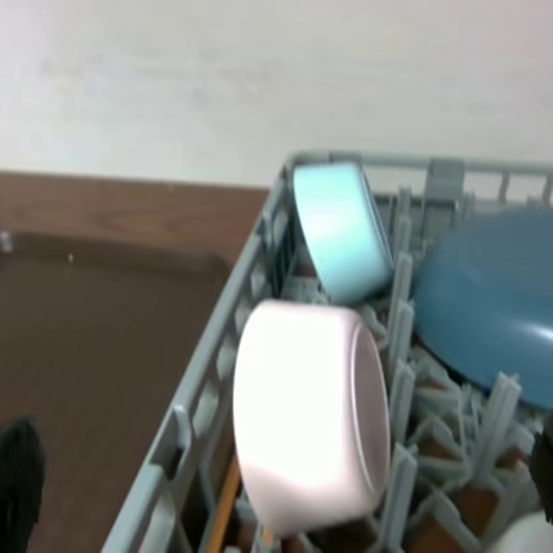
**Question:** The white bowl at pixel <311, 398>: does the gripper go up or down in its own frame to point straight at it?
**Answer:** down

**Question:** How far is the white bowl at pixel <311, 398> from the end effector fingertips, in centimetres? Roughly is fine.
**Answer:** ~12 centimetres

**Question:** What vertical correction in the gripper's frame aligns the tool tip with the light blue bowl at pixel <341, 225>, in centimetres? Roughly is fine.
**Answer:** 4 centimetres down

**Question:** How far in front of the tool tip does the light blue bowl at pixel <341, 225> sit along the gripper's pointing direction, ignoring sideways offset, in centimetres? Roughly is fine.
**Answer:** ~26 centimetres

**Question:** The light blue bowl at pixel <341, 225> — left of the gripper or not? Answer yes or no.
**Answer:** no

